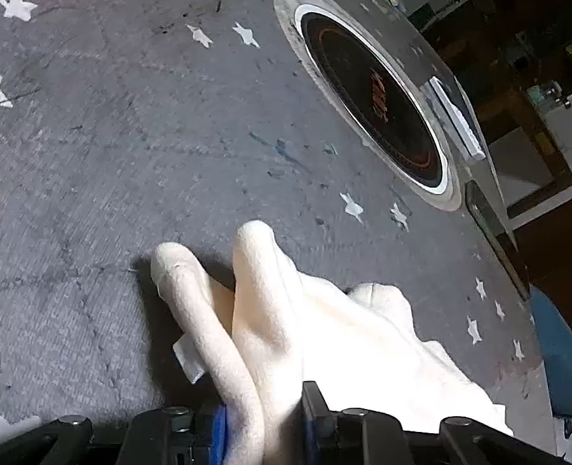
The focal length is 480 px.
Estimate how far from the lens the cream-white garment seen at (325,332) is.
About 19.0 cm.

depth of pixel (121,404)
About 13.6 cm.

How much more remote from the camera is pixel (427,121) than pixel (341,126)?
About 23.8 cm.

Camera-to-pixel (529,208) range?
About 248.8 cm.

